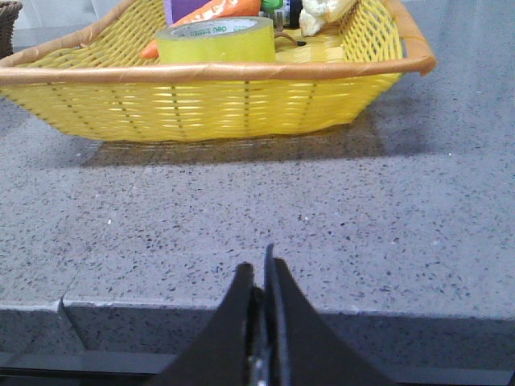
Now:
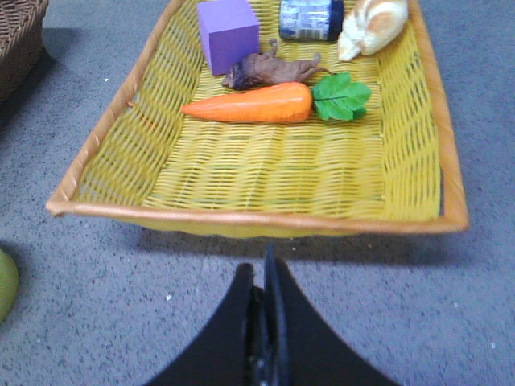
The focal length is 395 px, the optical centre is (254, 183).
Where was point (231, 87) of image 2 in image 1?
hidden
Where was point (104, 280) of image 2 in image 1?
[22, 188]
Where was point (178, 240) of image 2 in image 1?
[119, 154]
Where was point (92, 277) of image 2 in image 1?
[9, 187]
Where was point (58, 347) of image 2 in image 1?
out of view
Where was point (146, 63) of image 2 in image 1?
[106, 25]
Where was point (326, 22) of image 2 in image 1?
[287, 7]
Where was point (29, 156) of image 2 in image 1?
out of view
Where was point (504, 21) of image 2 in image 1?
[457, 17]
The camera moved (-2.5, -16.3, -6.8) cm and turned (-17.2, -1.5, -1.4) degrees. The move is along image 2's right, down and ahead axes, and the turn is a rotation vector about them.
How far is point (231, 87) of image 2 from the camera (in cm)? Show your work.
In image 1: hidden, so can't triangulate
Depth by eye ≈ 45.0 cm
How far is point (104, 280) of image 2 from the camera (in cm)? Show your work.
In image 1: (22, 188)
Lens distortion: small
Without the rotation = (22, 188) rotated by (17.2, 1.5, 1.4) degrees = (27, 61)
Parallax in y = 61 − 280 = -219 px
Pixels from centre = 61 − 183 = -122 px
Depth = (focal length × move down − pixels from centre × move ahead) ÷ parallax = (395 × (-16.3) − (-122) × (-6.8)) ÷ (-219) = (-6438.5 − 829.6) ÷ (-219) = -7268.1 ÷ (-219) = 33.2 cm
